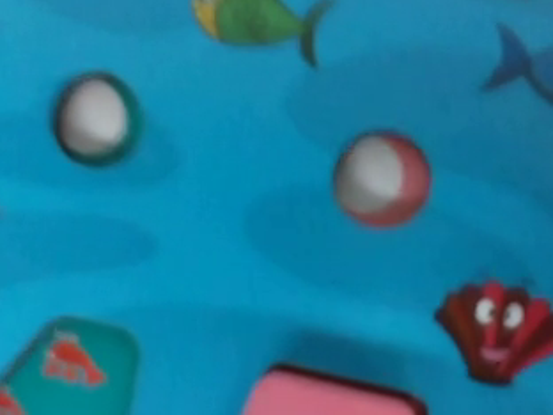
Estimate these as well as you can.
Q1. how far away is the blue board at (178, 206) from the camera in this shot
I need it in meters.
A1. Close to 0.150 meters.

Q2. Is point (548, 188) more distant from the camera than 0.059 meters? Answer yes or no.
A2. Yes

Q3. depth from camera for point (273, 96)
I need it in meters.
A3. Its depth is about 0.148 meters.

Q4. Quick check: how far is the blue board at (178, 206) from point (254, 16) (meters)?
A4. Just about 0.028 meters.

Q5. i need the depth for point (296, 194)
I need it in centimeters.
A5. Roughly 14.8 centimeters from the viewpoint.

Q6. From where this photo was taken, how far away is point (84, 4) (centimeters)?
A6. Looks like 15.1 centimeters.

